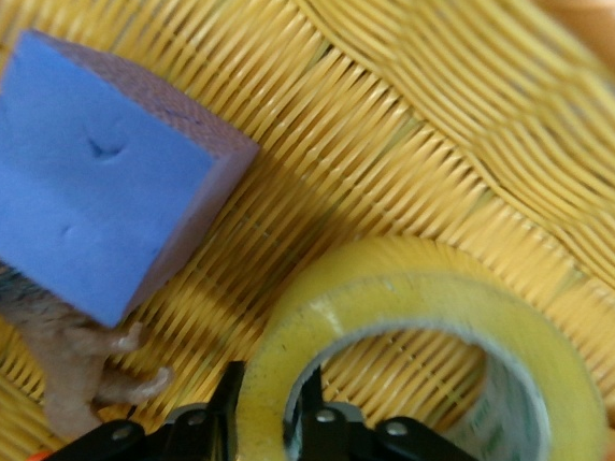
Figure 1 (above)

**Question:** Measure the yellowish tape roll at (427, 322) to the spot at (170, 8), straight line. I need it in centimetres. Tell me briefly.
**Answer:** Roughly 14.3 cm.

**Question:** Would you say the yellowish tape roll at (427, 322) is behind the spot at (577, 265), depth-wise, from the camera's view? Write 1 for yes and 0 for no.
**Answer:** 0

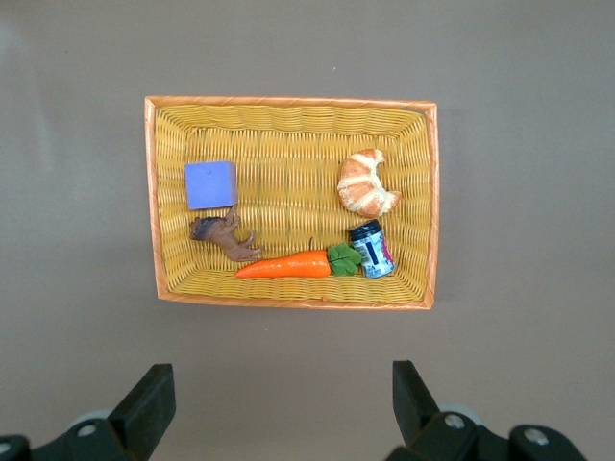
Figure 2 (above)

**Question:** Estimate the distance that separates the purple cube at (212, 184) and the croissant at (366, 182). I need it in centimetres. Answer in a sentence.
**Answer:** That's roughly 21.2 cm.

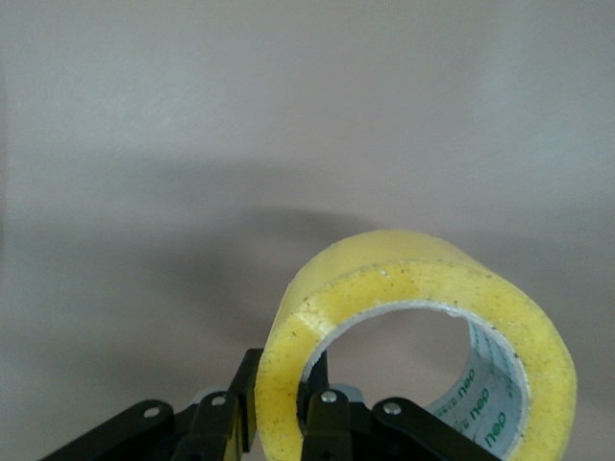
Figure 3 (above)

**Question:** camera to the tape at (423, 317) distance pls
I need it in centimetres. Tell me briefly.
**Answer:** Approximately 28.4 cm.

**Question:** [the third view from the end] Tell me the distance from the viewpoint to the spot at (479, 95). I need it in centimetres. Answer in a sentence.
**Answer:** I'd say 12.3 cm.

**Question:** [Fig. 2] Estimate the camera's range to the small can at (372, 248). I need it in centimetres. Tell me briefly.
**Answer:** Maybe 52.3 cm.

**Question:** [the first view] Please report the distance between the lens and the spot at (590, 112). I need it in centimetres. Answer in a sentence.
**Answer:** Its depth is about 10.2 cm.

